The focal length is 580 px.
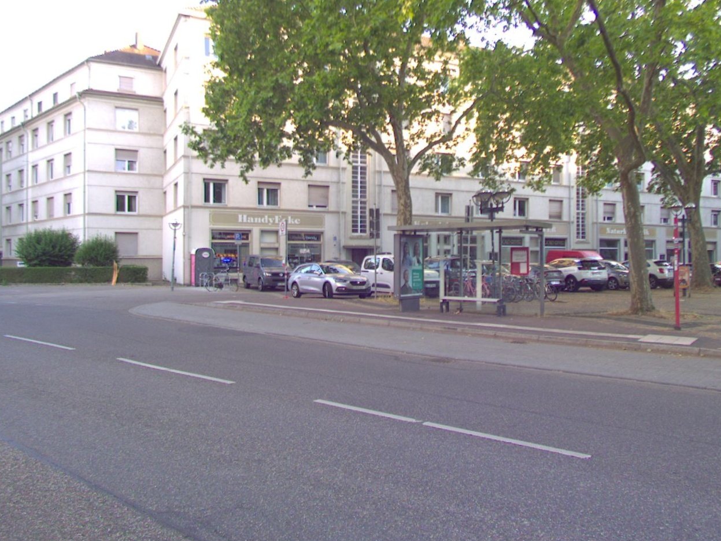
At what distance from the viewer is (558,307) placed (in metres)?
19.0

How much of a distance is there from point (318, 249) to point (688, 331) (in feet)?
95.8

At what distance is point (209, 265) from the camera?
114 feet

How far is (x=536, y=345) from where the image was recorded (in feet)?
39.0

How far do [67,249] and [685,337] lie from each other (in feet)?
119

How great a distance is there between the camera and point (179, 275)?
119ft

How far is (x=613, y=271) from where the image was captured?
29.2 m

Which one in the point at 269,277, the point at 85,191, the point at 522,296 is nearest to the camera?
the point at 522,296

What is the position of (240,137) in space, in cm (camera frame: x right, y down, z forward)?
(-522, -565, 2492)

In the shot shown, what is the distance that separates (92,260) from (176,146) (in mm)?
9230

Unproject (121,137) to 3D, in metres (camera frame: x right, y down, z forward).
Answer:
(-17.63, -9.56, 41.93)

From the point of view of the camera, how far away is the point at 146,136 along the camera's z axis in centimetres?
4267

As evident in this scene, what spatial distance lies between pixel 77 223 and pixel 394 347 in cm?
3769

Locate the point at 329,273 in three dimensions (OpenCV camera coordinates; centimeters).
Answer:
(-132, 13, 2435)

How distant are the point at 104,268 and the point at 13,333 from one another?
24.7 meters

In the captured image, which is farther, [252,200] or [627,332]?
[252,200]

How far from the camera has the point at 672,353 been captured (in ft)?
35.2

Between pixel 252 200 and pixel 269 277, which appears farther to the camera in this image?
pixel 252 200

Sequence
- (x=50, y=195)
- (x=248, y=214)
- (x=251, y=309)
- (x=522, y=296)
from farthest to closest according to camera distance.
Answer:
(x=50, y=195)
(x=248, y=214)
(x=522, y=296)
(x=251, y=309)

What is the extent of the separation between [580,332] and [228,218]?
90.9 feet

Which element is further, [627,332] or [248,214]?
[248,214]

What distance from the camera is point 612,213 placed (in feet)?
172

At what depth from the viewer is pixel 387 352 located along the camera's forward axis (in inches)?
438
